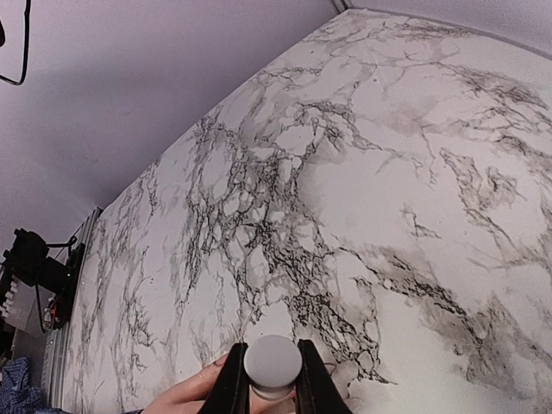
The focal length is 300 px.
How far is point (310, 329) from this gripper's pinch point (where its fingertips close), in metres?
0.094

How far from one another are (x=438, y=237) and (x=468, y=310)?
51 mm

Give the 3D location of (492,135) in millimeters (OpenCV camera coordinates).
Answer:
(165, -50, 172)

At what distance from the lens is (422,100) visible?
0.234 meters

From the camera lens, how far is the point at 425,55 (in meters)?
0.265

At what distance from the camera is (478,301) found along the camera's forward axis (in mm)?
127

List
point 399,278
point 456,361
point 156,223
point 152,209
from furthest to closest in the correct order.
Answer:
point 152,209, point 156,223, point 399,278, point 456,361

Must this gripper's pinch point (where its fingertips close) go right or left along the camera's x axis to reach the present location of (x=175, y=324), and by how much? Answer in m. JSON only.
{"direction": "left", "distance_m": 0.088}

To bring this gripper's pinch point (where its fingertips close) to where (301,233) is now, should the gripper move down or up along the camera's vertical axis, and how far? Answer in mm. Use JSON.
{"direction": "up", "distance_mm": 29}

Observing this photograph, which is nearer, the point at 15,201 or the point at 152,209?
the point at 152,209

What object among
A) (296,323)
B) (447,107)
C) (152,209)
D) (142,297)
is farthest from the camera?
(152,209)

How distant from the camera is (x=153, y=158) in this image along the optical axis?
2.036 feet

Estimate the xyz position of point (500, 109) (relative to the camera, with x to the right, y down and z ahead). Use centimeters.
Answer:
(18.3, -7.4, 17.6)

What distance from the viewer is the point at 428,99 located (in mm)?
230

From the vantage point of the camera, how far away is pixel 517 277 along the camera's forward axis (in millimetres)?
118

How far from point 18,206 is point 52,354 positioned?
0.420 meters

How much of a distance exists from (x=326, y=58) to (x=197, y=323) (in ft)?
1.230

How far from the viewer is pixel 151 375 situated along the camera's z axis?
23.2cm

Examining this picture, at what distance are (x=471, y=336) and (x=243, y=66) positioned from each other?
57.2 cm

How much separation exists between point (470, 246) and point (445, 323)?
0.048 metres

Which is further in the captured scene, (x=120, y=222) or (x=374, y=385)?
(x=120, y=222)

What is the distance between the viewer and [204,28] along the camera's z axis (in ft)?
1.598

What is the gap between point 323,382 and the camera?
0.212 ft

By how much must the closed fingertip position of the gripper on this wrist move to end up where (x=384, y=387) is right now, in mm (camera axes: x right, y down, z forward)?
(61, 47, 38)

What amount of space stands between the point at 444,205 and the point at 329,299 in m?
0.098

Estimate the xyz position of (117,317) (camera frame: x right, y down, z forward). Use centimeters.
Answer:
(-18.8, 14.1, 32.0)

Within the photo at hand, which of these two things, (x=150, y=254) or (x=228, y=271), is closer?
(x=228, y=271)
